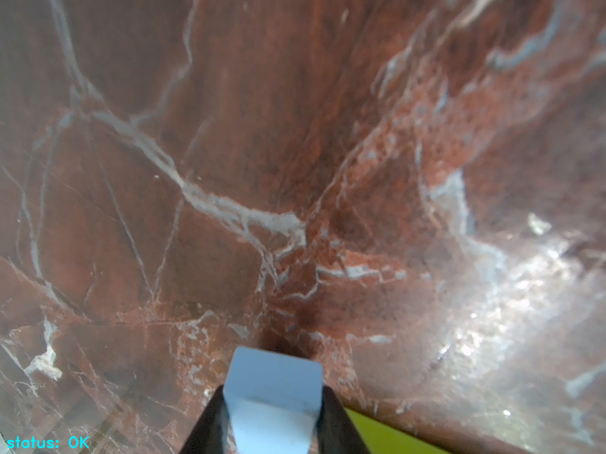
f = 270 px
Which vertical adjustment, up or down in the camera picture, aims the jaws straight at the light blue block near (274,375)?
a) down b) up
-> b
